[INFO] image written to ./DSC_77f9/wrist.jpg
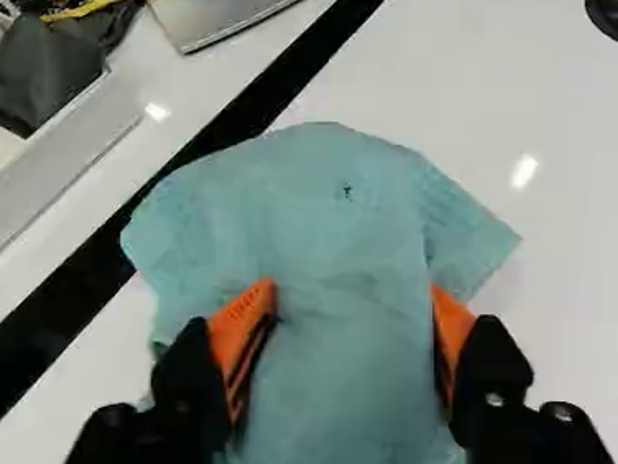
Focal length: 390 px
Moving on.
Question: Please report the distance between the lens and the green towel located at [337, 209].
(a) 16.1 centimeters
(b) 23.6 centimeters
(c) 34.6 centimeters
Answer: (a)

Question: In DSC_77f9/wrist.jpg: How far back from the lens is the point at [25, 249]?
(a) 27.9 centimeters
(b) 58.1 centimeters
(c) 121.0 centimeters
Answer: (a)

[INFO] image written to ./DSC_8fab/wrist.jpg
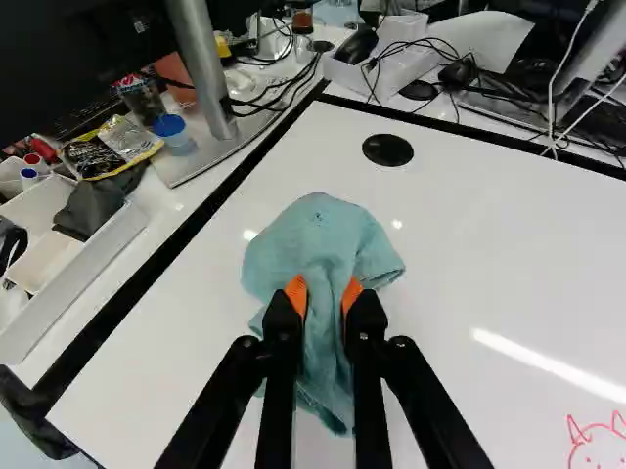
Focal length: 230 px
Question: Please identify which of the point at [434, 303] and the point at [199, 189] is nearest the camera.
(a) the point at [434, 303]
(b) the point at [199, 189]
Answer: (a)

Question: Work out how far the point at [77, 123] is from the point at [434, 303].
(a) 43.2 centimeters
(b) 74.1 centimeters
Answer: (b)

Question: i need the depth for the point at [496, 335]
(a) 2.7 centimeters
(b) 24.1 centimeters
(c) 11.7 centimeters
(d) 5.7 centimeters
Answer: (b)

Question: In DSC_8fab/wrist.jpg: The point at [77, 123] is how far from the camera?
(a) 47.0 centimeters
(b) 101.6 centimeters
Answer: (a)

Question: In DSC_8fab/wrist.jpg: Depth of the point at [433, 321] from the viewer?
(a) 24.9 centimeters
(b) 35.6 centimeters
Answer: (a)

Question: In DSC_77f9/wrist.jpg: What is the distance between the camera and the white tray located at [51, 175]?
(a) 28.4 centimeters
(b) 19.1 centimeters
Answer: (a)

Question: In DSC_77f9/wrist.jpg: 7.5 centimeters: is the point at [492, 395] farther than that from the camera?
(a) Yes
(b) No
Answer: (a)

